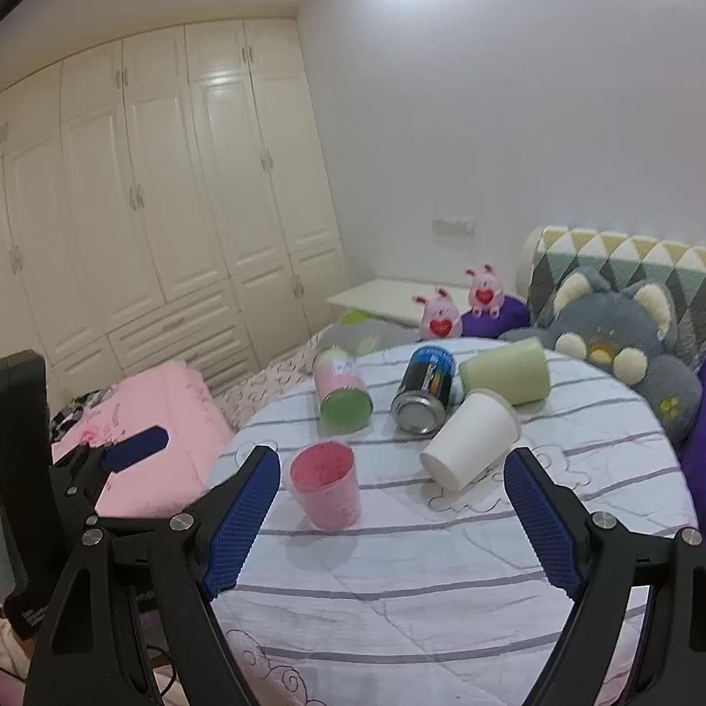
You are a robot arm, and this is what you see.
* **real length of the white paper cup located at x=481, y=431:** 106 millimetres
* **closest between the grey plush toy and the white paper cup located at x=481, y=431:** the white paper cup
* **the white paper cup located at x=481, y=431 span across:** 61 millimetres
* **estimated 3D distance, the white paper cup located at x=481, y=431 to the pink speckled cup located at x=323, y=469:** 159 millimetres
